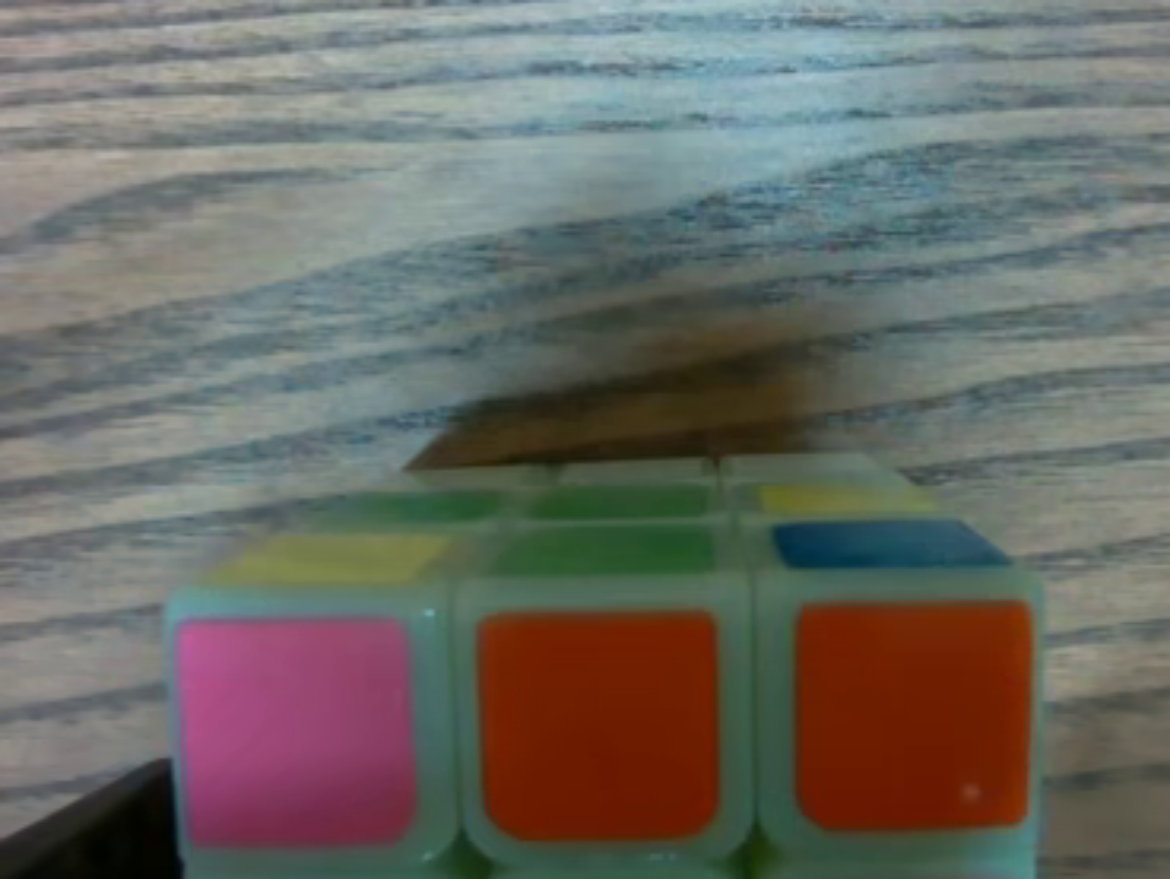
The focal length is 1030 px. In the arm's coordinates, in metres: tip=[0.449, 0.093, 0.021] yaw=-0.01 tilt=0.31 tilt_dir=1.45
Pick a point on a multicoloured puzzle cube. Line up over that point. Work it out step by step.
Multicoloured puzzle cube: at (607, 706)
Going straight down, the gripper lands at: (689, 821)
Gap right in the image ≈ -0.006 m
Gap up in the image ≈ 0.022 m
Image right, in the arm's axes = (cos(yaw), sin(yaw)) = (cos(-0.01), sin(-0.01)) = (1.000, -0.010)
Image up, in the arm's axes = (-sin(yaw), cos(yaw)) = (0.010, 1.000)
Move = gap right · image right + gap up · image up = -0.006 · (1.000, -0.010) + 0.022 · (0.010, 1.000) = (-0.006, 0.022) m
Target = tip + move = (0.449, 0.093) + (-0.006, 0.022) = (0.443, 0.115) m
Length of the move = √((-0.006)² + 0.022²) = 0.023 m
Lined up to begin with (within 0.02 m)? 0.023 ≥ 0.02, so no
